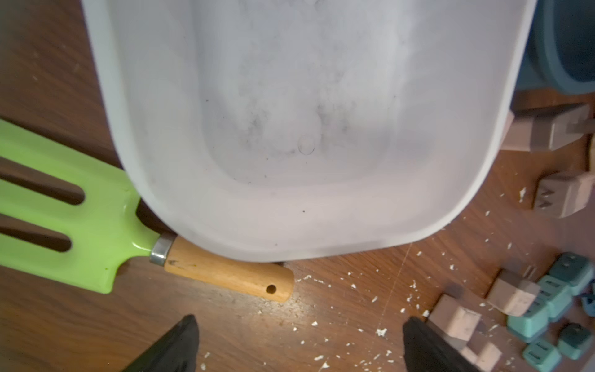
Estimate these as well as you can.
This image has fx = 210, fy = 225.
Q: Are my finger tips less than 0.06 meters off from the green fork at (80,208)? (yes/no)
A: No
